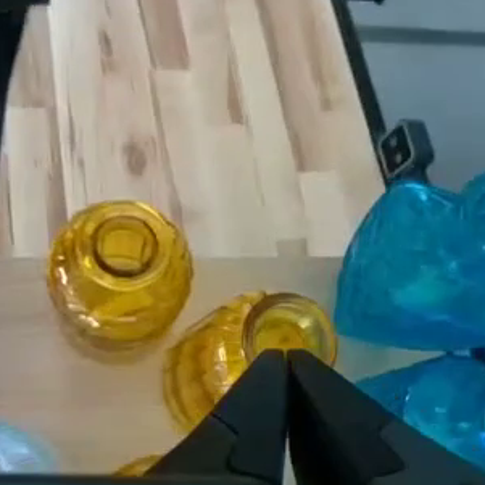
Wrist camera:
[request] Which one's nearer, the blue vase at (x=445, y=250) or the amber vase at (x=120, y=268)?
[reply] amber vase
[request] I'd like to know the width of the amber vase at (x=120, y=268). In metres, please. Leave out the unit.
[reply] 0.058
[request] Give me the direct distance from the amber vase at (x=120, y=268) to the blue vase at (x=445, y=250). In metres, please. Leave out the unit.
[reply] 0.137
